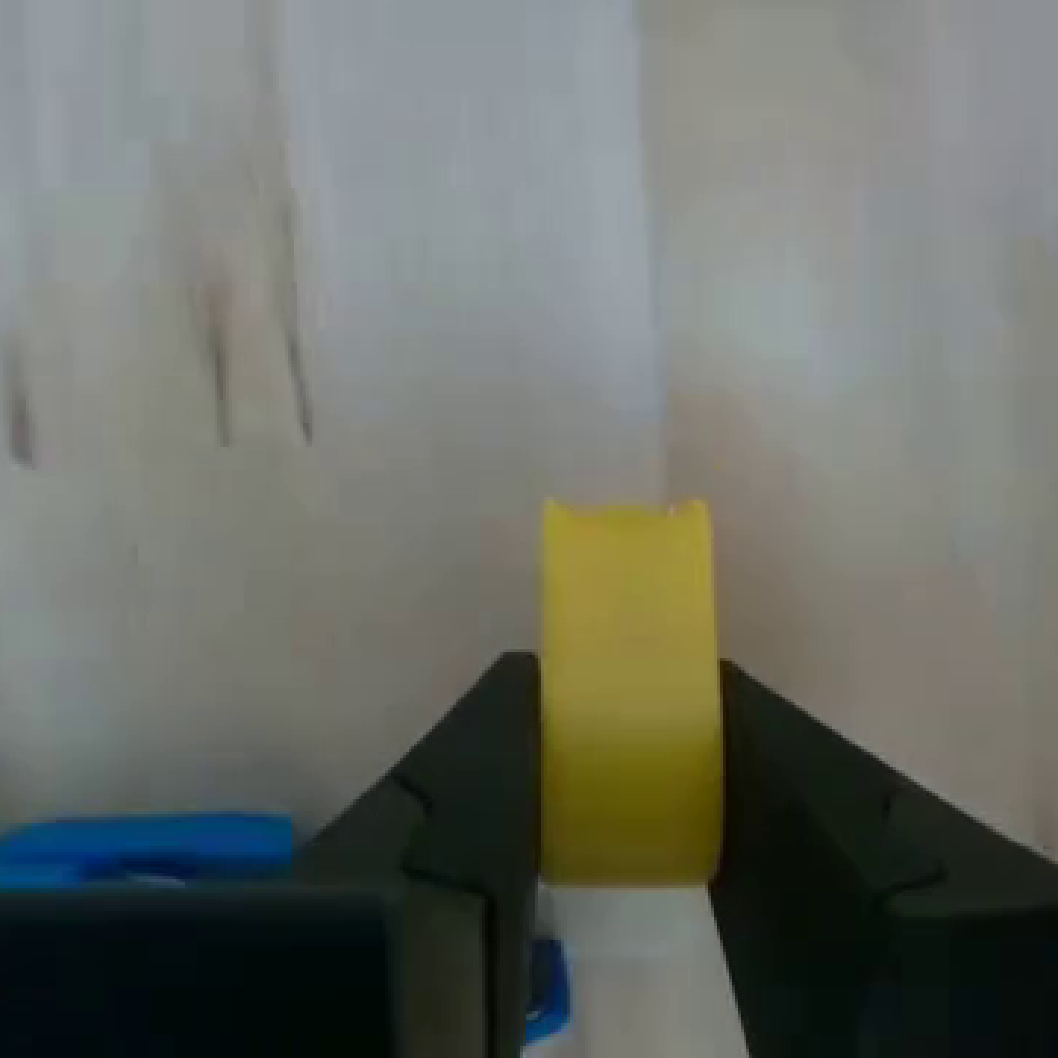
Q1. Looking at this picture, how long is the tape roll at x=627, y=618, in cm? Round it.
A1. 4 cm

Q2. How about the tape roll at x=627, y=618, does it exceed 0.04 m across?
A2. no

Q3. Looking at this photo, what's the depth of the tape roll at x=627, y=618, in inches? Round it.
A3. 4 in

